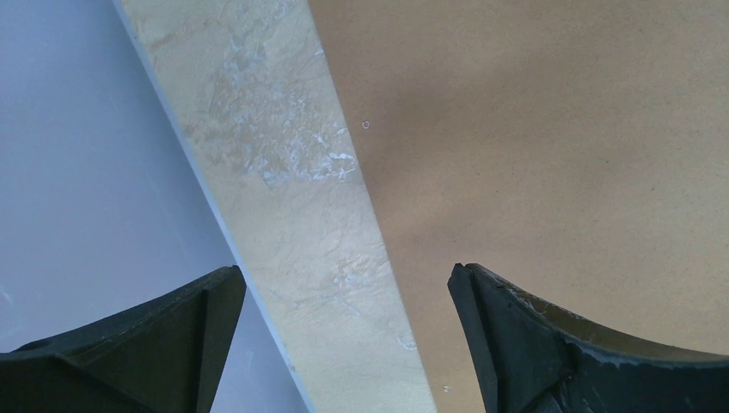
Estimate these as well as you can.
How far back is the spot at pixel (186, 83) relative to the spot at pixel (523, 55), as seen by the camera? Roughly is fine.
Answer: about 7 cm
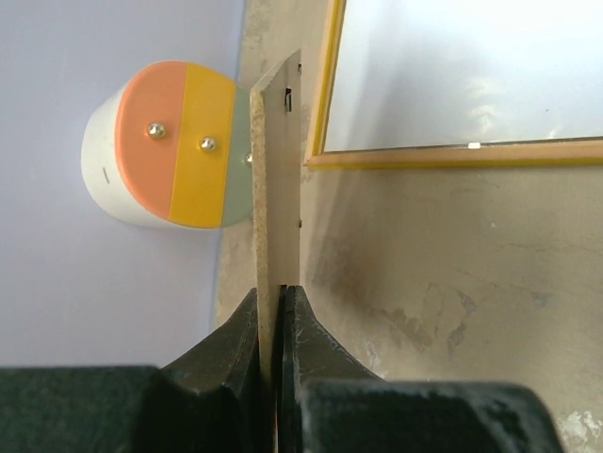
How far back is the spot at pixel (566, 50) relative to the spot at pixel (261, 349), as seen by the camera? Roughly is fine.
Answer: about 29 cm
